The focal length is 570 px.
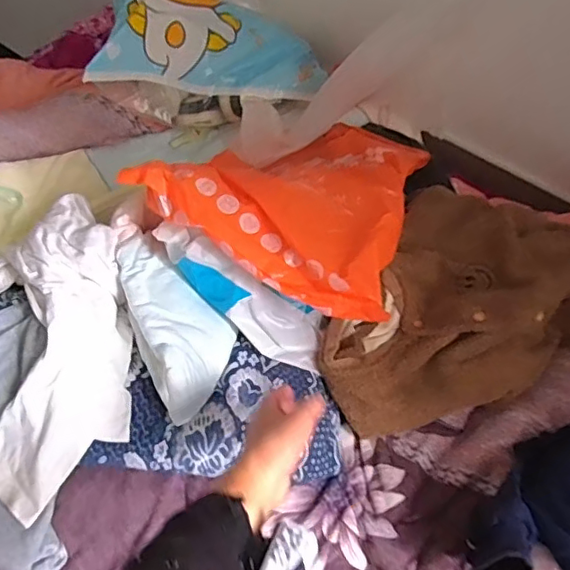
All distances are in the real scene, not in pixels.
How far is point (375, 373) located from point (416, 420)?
0.267 feet

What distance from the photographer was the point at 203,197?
694 millimetres

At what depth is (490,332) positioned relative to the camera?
0.702 metres

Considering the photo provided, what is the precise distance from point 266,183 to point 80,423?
0.369 m

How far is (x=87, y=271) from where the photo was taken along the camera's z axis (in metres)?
0.745

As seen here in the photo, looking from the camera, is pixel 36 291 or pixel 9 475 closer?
pixel 9 475

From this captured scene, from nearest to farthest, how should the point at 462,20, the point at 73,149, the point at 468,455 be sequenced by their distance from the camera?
the point at 468,455, the point at 462,20, the point at 73,149

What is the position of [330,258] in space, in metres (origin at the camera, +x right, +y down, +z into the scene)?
(0.054, -0.031, 0.680)

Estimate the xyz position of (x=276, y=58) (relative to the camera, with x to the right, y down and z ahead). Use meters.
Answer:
(-0.015, -0.393, 1.000)

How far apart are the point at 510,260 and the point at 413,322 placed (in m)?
0.146

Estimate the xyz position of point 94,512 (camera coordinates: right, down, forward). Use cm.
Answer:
(-22.7, 27.1, 66.6)

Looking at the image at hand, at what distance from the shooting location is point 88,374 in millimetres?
667

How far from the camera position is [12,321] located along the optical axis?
2.398ft

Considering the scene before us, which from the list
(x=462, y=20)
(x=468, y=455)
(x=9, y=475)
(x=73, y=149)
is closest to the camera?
(x=9, y=475)

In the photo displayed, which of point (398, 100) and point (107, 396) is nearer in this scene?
point (107, 396)

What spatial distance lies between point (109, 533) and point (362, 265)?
43.1 centimetres

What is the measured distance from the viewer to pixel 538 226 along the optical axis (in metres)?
0.758

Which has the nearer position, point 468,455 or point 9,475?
point 9,475

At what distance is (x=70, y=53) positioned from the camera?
4.116ft

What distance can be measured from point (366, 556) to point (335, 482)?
90mm

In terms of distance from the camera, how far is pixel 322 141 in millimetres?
920

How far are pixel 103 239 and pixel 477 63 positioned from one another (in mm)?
650

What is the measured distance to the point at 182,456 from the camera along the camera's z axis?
0.671m
